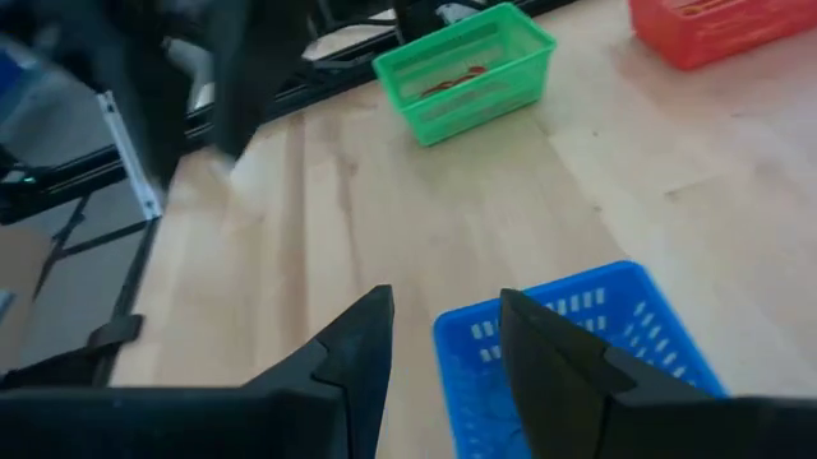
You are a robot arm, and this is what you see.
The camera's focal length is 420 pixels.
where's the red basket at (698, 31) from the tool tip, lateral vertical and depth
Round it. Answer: 22 cm right, 9 cm up and 27 cm forward.
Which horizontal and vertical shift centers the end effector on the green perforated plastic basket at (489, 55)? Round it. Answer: Move the gripper 8 cm right and 8 cm up.
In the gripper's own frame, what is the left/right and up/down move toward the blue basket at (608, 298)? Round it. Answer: The alignment correction needed for the blue basket at (608, 298) in the gripper frame is 10 cm right and 6 cm down.
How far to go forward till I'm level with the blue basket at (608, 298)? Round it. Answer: About 10 cm.
